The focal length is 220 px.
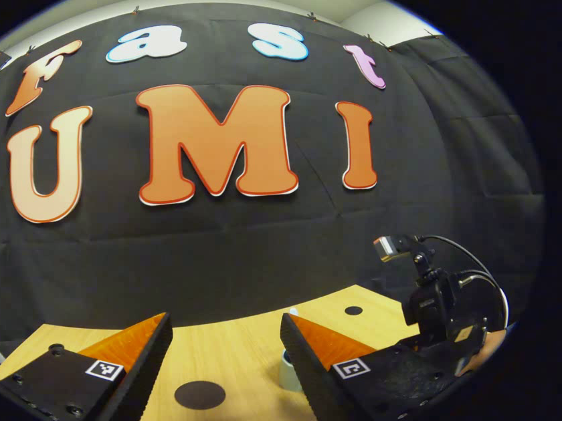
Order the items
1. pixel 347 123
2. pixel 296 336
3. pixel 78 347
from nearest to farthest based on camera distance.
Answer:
pixel 296 336 < pixel 78 347 < pixel 347 123

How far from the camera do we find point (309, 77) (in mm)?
546

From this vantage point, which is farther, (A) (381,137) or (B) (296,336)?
(A) (381,137)

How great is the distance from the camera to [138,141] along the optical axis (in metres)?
0.38

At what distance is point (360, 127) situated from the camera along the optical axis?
2.136 ft

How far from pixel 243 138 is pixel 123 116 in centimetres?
29.8

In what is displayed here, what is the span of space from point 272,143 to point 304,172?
4.92 inches

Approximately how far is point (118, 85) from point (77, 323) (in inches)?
29.43

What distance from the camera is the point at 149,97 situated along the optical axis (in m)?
0.37

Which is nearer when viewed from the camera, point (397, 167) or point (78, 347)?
point (78, 347)

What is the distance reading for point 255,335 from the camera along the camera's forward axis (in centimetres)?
47.6

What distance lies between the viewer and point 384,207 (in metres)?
0.76

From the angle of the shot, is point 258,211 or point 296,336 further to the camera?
point 258,211

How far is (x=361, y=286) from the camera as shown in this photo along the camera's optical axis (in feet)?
2.52

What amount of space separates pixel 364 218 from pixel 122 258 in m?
0.74

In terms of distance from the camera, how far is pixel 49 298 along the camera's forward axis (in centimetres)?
25.5

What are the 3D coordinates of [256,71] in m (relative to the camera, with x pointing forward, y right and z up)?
(0.478, -0.034, 0.441)

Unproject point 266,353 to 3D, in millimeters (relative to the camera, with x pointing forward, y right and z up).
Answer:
(401, -8, -380)

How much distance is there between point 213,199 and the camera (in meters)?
0.47

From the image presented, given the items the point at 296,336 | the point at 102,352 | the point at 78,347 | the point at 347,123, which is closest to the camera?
the point at 102,352

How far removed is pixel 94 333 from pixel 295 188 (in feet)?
2.42

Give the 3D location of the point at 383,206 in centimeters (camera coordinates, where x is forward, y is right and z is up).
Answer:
(75.6, 39.5, 2.1)

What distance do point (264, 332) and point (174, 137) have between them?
603mm
